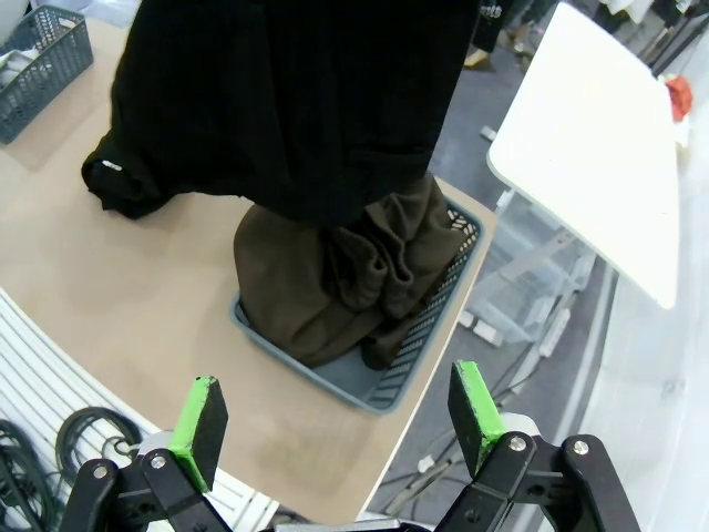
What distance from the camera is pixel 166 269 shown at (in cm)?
56.4

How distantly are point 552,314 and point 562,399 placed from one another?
395mm

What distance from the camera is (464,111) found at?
2048 mm

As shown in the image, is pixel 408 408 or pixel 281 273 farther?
pixel 408 408

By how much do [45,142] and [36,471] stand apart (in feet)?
2.030

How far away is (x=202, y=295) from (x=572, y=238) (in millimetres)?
867

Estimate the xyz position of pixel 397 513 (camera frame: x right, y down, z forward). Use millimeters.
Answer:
(163, 905, 1320)

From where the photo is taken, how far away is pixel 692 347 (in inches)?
42.14

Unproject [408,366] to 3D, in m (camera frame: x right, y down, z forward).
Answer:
(0.066, 0.113, 0.474)

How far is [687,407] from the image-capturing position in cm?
95.9

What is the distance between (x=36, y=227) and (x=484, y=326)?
158.7 centimetres

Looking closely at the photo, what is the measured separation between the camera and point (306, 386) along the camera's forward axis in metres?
0.546

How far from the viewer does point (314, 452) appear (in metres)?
0.515

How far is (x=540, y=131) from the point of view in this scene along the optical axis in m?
0.851

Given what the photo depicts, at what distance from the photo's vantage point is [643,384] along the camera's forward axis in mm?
1252

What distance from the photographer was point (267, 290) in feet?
1.491

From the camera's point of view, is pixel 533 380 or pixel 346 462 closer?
pixel 346 462

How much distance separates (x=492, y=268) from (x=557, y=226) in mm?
517

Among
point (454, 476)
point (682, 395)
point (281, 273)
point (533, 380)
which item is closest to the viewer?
point (281, 273)

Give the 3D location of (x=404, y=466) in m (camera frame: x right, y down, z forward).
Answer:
(0.195, 0.737, 1.406)

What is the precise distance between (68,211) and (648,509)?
168.0 centimetres

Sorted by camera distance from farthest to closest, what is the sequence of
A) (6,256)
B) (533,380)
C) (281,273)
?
(533,380), (6,256), (281,273)

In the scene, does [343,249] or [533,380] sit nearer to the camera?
[343,249]
